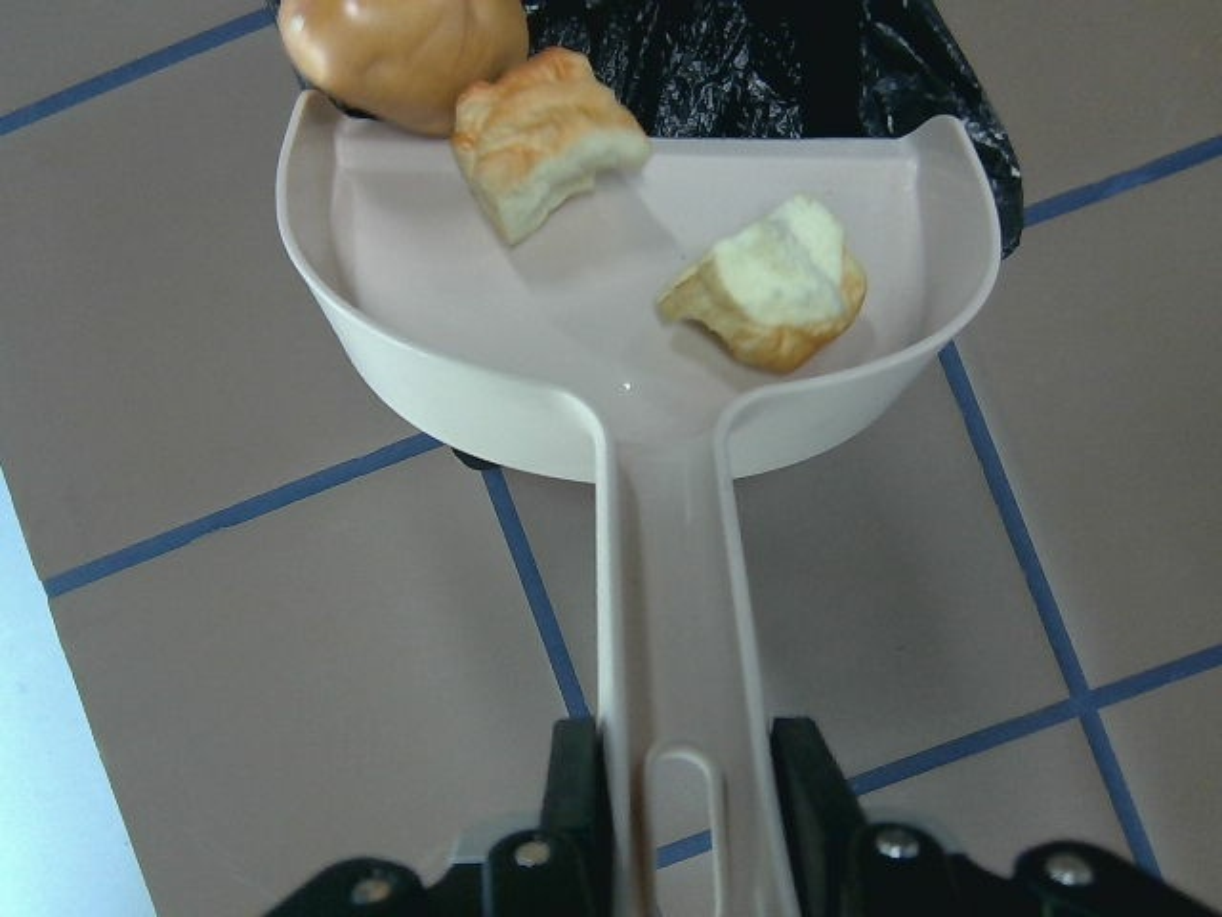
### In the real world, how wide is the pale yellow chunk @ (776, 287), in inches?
Just about 2.0 inches.

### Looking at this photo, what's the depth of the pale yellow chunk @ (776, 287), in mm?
It's about 258 millimeters away.

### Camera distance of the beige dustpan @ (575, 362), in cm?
It's about 26.3 centimeters away.

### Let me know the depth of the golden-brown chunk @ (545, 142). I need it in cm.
It's roughly 27.0 centimeters from the lens.

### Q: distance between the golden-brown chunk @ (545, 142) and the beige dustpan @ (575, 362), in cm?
About 6.9 centimeters.

